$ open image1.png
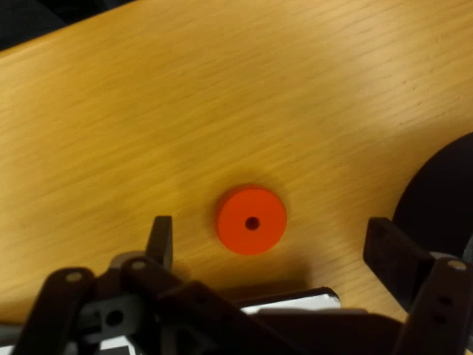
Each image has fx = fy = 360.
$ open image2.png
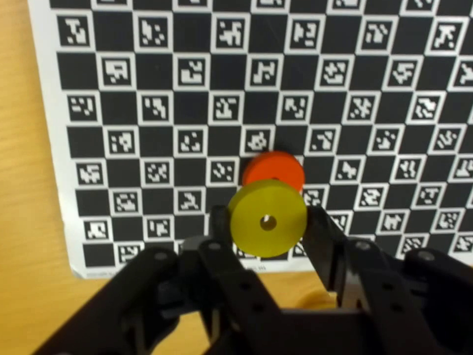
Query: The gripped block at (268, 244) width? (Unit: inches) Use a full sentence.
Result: The real width of the gripped block at (268, 244) is roughly 1.4 inches.
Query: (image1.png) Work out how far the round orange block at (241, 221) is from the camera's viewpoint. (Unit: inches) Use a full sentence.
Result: The estimated depth of the round orange block at (241, 221) from the camera is 7.1 inches.
